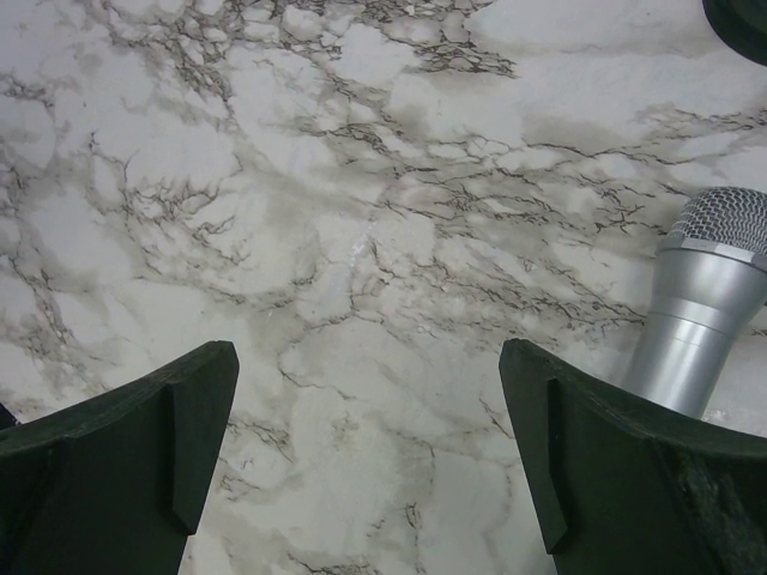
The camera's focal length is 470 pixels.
[request] Left or right of the gripper: the silver microphone at pixel (710,280)?
[reply] Right
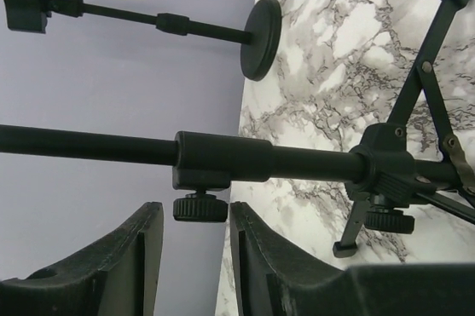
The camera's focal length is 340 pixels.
[request] Left or right of the gripper: the stand at pixel (29,6)?
[reply] Left
